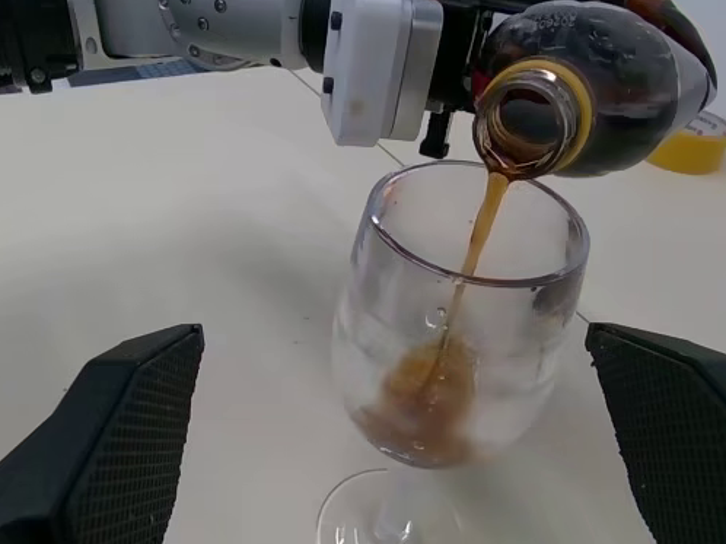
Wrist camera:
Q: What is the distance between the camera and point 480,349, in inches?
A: ~5.8 inches
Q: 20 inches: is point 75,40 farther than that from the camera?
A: no
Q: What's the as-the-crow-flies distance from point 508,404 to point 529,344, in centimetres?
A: ~2.1 centimetres
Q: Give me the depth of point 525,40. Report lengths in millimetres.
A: ~162 millimetres
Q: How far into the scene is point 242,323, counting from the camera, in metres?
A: ~0.356 metres
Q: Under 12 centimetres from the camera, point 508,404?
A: no
